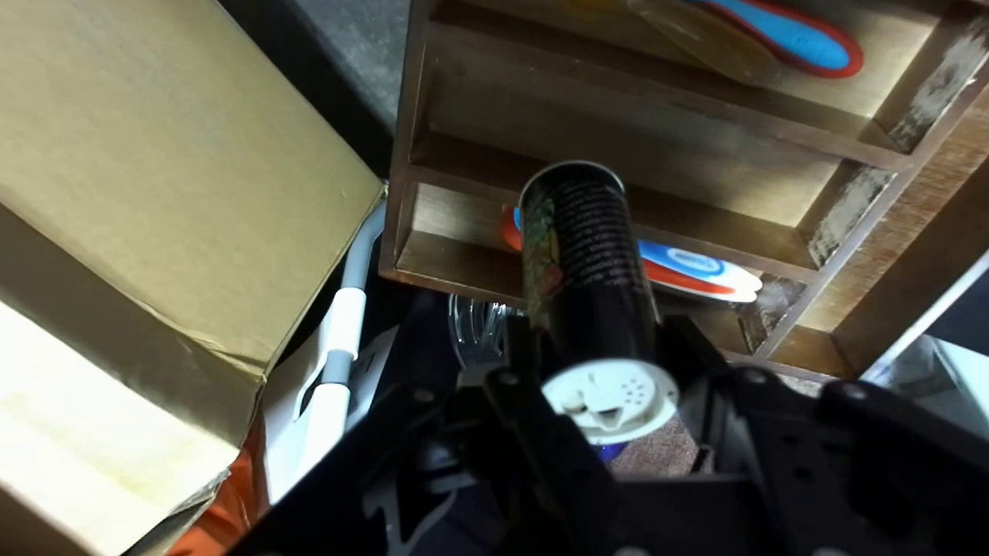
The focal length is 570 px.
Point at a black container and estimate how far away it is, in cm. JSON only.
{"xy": [589, 294], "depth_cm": 16.2}
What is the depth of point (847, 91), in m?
0.278
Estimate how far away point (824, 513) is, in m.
0.077
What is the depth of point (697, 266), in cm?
33.1
